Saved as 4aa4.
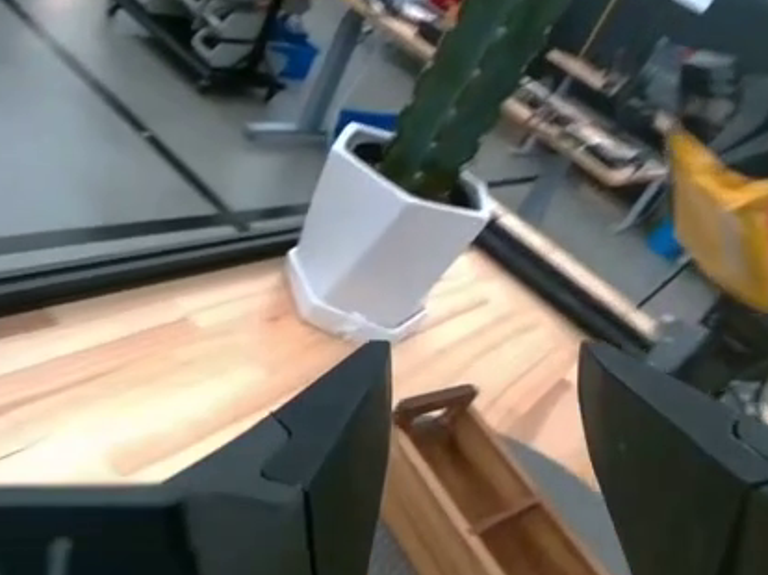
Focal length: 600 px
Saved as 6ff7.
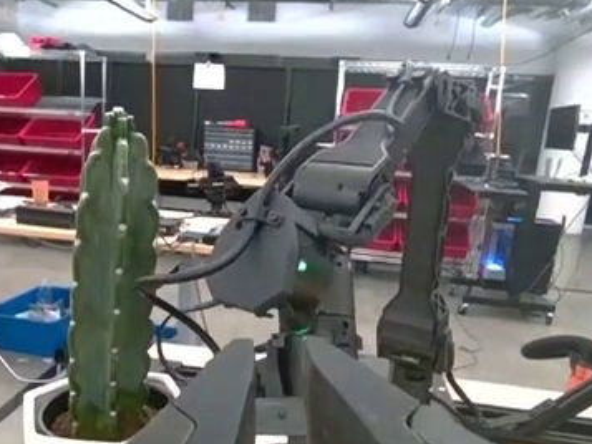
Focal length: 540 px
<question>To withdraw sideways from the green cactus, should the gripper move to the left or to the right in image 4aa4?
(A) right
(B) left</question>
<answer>B</answer>
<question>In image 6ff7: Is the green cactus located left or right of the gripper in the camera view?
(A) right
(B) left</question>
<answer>B</answer>
